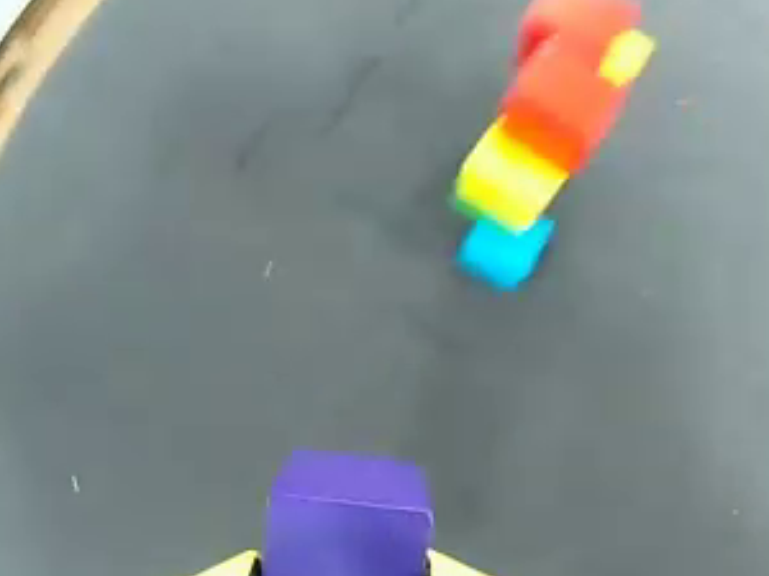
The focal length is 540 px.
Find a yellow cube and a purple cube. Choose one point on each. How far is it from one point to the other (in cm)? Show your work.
Yellow cube: at (508, 183), depth ≈ 16.9 cm
Purple cube: at (349, 515), depth ≈ 9.5 cm
Difference in the image plane ≈ 10.3 cm
Depth difference = 16.9 - 9.5 = 7.4 cm
Distance = √(difference in the image plane² + depth difference²) = √(10.3² + 7.4²) = 12.7 cm
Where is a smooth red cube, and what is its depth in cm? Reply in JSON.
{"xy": [578, 8], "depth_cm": 13.7}
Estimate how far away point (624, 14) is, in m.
0.135
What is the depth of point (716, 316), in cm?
23.5
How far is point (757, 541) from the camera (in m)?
0.224
